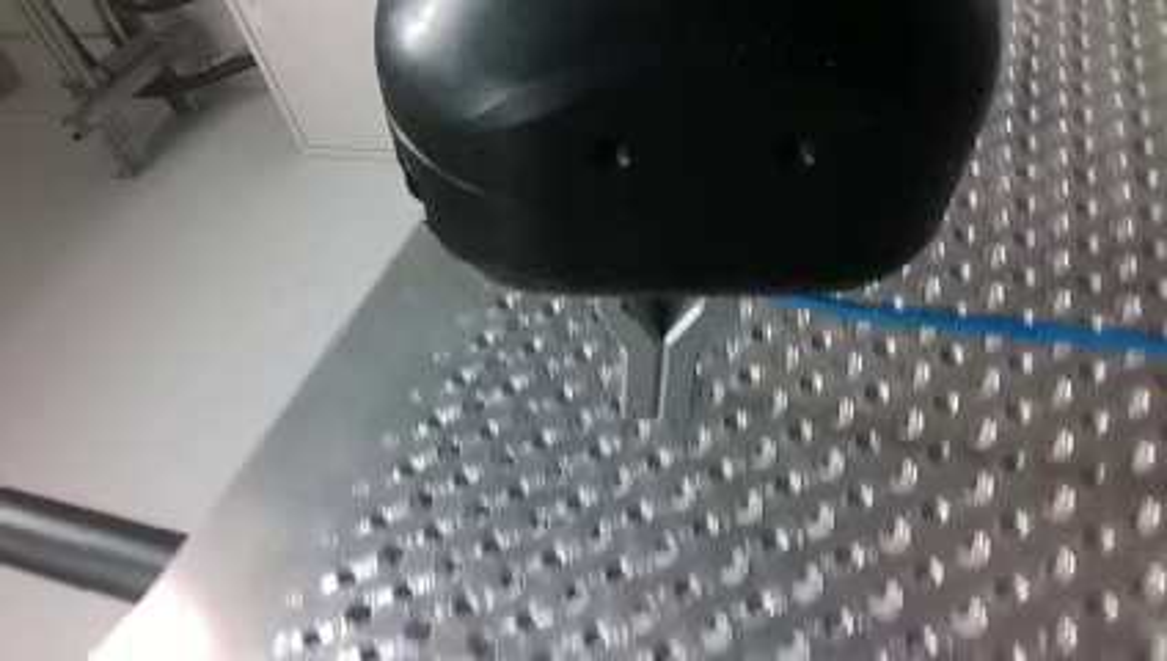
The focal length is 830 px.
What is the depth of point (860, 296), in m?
0.295
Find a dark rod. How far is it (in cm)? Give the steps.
Position in the image: (70, 543)
Opposite edges: (73, 586), (92, 512)
Size in the image = sqrt((92 - 73)^2 + (586 - 512)^2) = 76 px
True size ≈ 2.8 cm
Distance = focal length * true size / size in the image = 830 * 2.8 / 76 = 30.6 cm
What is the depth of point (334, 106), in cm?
165.2
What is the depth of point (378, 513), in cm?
26.8
